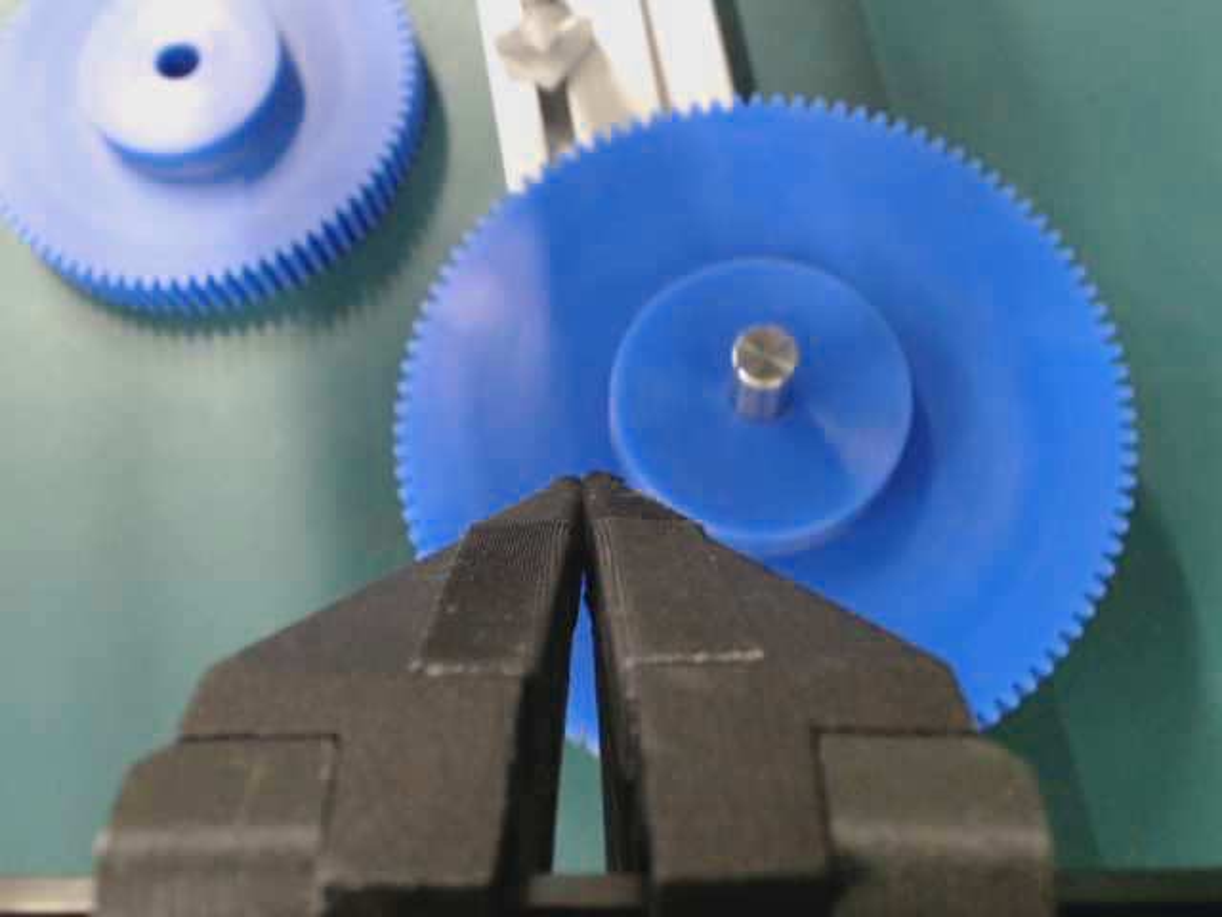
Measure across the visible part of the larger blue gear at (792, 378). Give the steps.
Physical size ≈ 14.7 cm
Endpoints: (444, 271), (1134, 483)
Size in the image = sqrt((1134 - 444)^2 + (483 - 271)^2) = 722 px
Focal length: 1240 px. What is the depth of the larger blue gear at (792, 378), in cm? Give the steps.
Depth = focal length * physical size / size in the image = 1240 * 14.7 / 722 = 25.2 cm
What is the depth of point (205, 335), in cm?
32.5
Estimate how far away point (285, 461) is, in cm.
31.3
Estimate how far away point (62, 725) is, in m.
0.295
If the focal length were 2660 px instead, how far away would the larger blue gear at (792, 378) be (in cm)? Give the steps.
Depth = focal length * physical size / size in the image = 2660 * 14.7 / 722 = 54.2 cm
